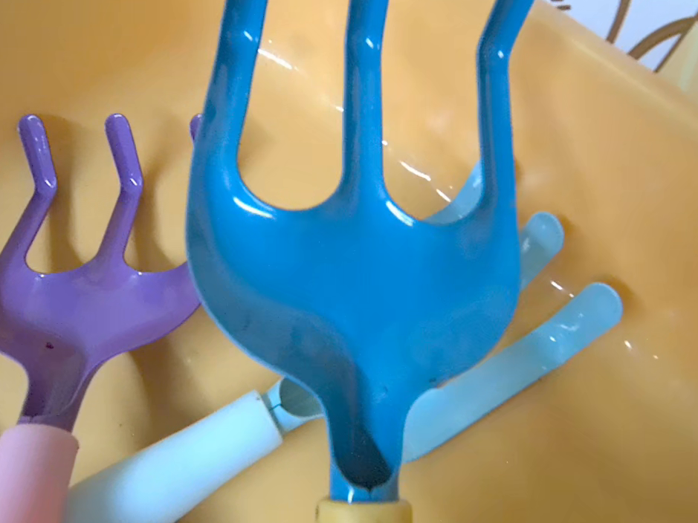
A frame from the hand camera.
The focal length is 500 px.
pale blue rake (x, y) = (163, 475)
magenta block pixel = No magenta block in this image
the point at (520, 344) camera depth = 16 centimeters
